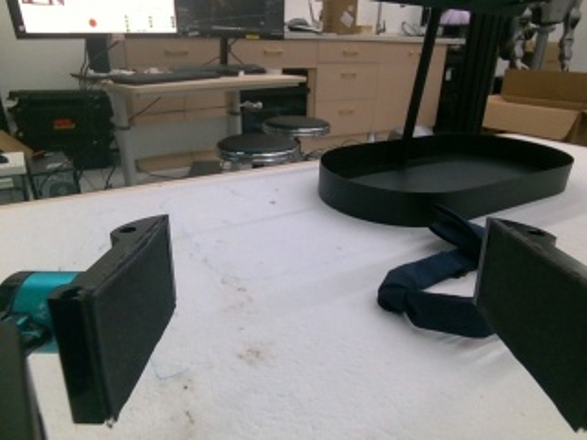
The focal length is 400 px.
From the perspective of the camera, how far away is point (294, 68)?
2.767 m

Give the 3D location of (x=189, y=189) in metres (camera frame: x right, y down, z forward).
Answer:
(-0.104, -0.030, 0.398)

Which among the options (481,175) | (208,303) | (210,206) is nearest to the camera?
(208,303)

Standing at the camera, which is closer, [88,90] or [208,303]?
[208,303]

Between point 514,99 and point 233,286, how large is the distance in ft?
8.114

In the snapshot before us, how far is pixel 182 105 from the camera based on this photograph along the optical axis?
2.554m

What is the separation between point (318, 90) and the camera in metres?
2.904

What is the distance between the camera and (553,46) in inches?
123.72

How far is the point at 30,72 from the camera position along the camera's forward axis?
2.625 m

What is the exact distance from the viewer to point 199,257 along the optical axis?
10.87 inches

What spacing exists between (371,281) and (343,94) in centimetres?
295.4

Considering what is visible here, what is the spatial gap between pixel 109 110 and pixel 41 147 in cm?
47.1

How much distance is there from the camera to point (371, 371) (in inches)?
7.19

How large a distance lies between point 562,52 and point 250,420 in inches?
152.88

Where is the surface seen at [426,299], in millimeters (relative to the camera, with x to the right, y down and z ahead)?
(69, 41, 207)

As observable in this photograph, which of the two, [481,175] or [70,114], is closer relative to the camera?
[481,175]

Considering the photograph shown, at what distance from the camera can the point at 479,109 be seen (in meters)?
1.780
